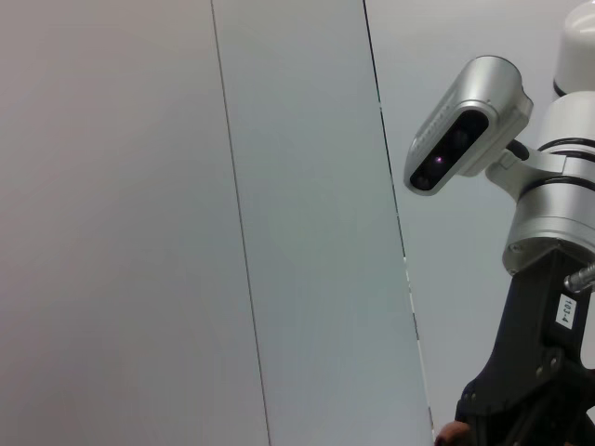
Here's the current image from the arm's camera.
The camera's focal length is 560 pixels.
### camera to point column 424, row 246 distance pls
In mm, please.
Estimated at 902 millimeters.

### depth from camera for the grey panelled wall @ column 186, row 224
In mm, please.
About 553 millimeters from the camera.

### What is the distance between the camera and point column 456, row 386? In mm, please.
Estimated at 876 millimeters.

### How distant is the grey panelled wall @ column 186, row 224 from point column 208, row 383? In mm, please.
That's roughly 154 millimeters.

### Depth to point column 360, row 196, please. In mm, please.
Looks like 838 millimeters.

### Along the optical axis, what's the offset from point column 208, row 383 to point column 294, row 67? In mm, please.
By about 209 millimeters.

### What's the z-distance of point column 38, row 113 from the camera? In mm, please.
Looks like 454 millimeters.

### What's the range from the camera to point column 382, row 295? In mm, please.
Maybe 841 millimeters.

